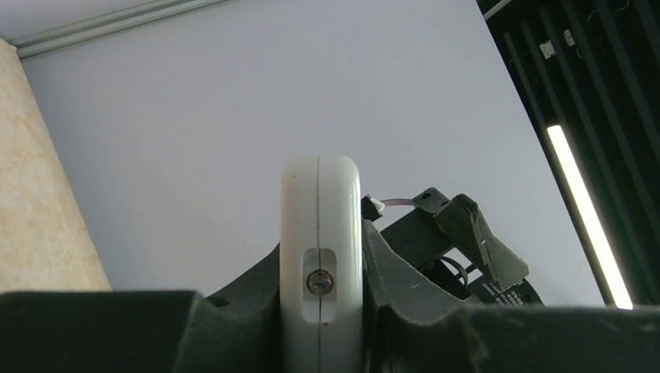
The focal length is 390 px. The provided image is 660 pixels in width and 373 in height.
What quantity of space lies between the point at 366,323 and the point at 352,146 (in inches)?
29.03

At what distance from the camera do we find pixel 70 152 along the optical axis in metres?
0.708

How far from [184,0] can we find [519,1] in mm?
1979

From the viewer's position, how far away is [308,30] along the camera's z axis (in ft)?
2.662

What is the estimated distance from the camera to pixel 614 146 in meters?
1.978

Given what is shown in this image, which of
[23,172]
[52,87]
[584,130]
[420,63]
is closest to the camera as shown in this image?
[23,172]

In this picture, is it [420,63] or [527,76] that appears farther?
[527,76]

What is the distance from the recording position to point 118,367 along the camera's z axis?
0.031 m

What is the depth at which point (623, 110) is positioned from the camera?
1854 mm

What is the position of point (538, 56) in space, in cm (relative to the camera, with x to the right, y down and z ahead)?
(117.6, -73.4, 212.2)

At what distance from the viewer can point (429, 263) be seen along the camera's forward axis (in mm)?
276

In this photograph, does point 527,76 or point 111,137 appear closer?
point 111,137

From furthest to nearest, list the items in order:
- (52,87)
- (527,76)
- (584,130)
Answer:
1. (527,76)
2. (584,130)
3. (52,87)

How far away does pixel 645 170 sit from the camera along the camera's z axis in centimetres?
186.1

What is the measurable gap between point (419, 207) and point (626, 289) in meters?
2.433

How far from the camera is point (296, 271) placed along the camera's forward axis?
7.9cm

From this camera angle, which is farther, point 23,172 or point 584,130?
point 584,130

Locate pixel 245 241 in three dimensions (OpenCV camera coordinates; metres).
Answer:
(-0.165, 0.107, 0.760)

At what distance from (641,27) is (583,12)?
0.277m

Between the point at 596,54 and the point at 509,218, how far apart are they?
1.526 metres

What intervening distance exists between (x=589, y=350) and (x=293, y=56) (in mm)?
828

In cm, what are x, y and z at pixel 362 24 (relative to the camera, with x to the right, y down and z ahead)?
(7.1, -35.7, 83.4)

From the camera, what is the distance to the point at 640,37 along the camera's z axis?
5.542 ft
